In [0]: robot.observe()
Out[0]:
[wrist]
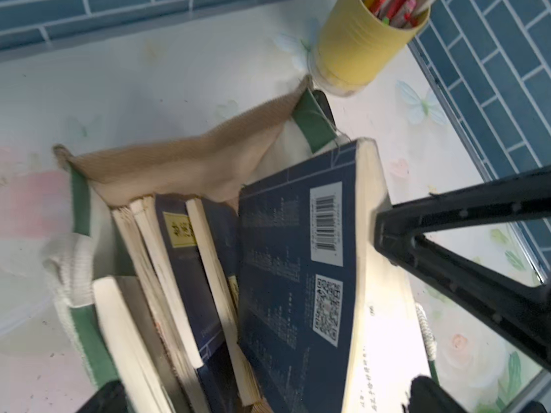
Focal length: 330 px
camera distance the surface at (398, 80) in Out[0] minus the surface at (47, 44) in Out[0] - 0.179 m
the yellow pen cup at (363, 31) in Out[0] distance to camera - 0.413 m
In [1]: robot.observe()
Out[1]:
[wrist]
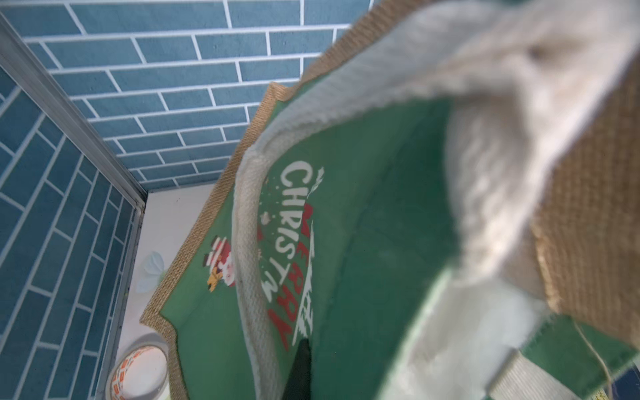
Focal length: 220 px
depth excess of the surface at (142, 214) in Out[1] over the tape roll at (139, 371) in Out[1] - 0.166 m
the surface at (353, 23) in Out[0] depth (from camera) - 0.416 m
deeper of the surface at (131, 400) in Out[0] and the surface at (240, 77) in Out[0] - The surface at (240, 77) in Out[0]
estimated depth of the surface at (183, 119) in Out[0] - 0.460 m
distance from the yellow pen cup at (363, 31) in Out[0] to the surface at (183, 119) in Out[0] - 0.265 m
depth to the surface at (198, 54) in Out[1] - 0.368 m
